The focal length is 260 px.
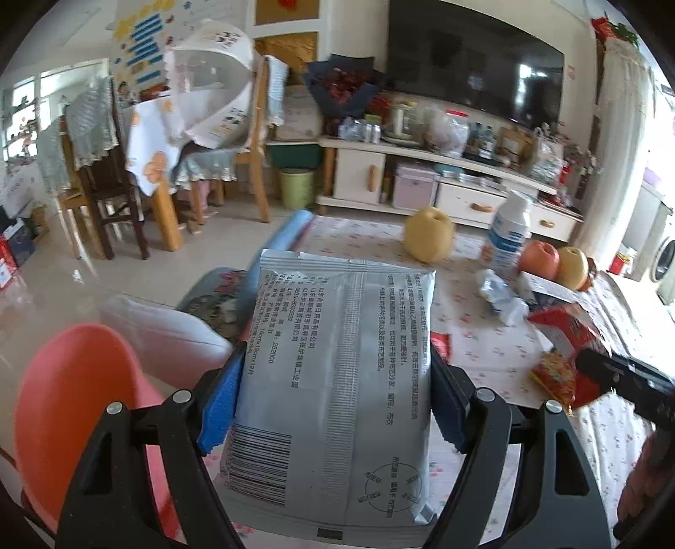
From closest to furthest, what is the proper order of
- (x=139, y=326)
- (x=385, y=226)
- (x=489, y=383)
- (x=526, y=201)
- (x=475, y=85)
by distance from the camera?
(x=489, y=383) < (x=139, y=326) < (x=526, y=201) < (x=385, y=226) < (x=475, y=85)

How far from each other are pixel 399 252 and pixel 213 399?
0.354m

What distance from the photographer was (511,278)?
0.351m

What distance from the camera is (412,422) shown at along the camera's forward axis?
7.9 cm

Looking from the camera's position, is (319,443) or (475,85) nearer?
(319,443)

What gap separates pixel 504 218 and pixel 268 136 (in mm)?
1411

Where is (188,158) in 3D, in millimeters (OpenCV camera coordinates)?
(-745, -599, 1081)

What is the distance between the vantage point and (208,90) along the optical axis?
3.006 feet

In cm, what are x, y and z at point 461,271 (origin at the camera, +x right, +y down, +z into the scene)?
(19.3, -0.6, 35.8)

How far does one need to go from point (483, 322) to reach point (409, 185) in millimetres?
1103

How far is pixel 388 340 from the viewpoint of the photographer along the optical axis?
0.097m

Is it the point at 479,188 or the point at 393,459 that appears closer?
the point at 393,459

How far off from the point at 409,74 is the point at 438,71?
0.180 meters

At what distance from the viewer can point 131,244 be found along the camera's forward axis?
3.958 feet

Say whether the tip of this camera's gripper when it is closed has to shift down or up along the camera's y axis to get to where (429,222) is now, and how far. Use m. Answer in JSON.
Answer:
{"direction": "up", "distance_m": 0.108}

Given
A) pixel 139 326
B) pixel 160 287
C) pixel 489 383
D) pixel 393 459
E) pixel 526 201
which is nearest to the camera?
pixel 393 459

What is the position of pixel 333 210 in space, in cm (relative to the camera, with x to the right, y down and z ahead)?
(-0.4, -37.3, 146.3)

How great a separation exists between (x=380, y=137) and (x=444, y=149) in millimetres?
340

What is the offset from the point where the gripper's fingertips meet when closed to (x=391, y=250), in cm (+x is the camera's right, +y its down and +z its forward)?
(8.9, -7.4, 26.2)

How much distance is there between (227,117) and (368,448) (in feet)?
4.062

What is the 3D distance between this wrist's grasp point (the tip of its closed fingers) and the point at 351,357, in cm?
3.8

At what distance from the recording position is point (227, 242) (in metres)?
1.233

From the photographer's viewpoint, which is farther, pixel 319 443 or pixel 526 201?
pixel 526 201

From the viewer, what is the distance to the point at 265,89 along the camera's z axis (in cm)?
93.7

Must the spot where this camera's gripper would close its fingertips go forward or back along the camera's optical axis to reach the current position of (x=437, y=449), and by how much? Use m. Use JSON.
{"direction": "forward", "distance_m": 0.034}

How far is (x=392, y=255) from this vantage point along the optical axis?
1.251 ft

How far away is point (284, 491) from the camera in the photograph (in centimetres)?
6.7
